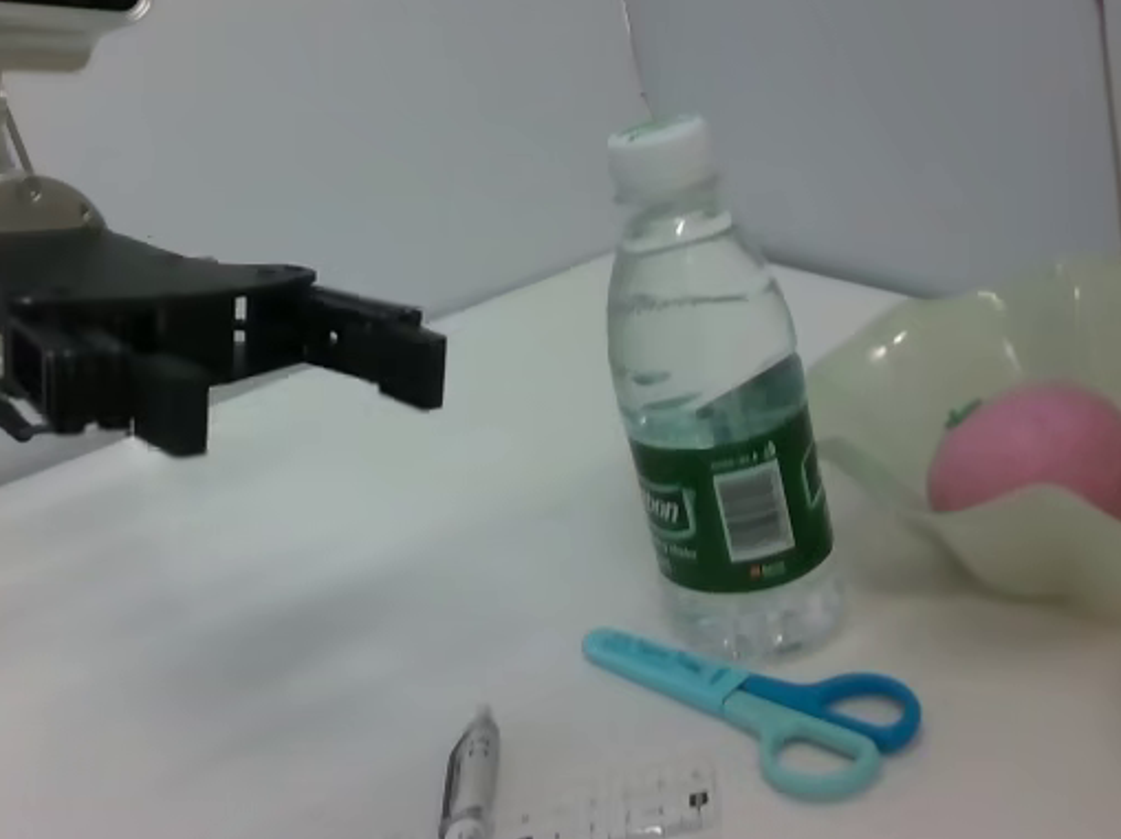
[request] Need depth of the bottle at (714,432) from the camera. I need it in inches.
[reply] Maybe 15.9 in.
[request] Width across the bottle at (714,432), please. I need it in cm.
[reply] The bottle at (714,432): about 5.7 cm.
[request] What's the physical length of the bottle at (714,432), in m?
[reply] Roughly 0.175 m.
